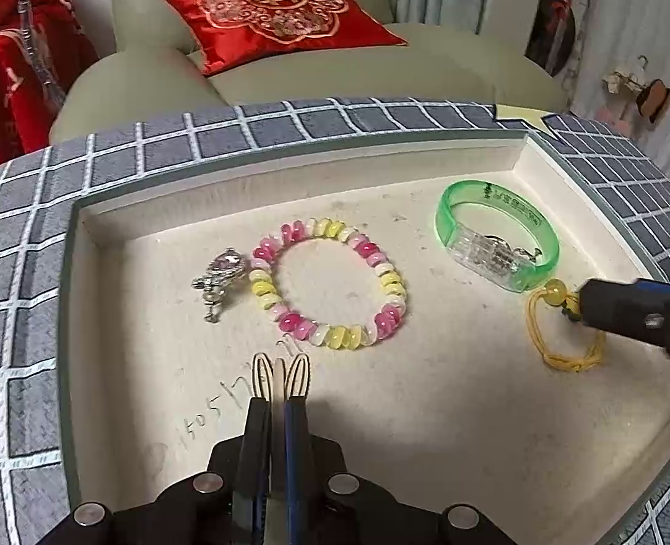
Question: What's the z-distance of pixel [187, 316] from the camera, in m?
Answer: 0.150 m or so.

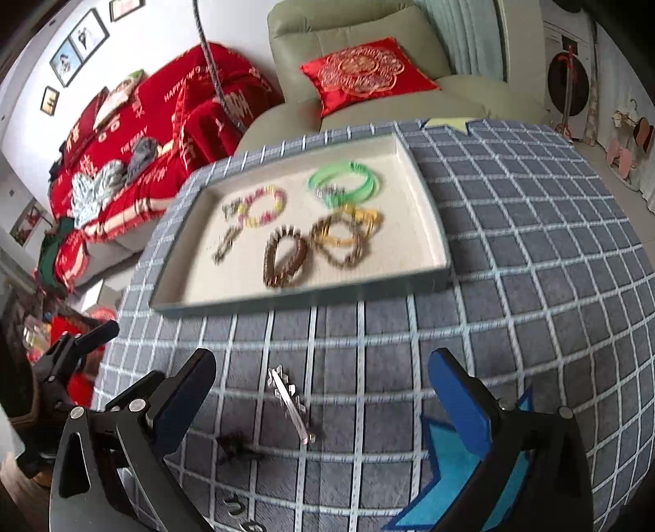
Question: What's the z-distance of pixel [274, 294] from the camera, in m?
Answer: 0.184 m or so.

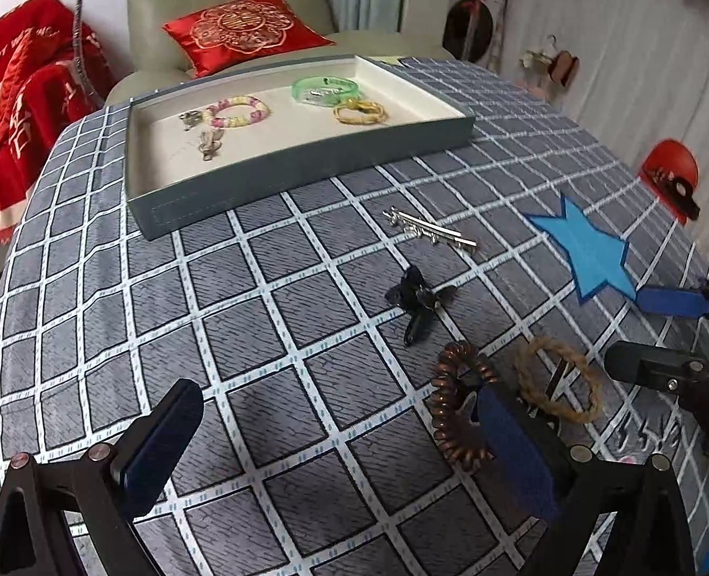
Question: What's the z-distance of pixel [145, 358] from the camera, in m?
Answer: 0.138 m or so.

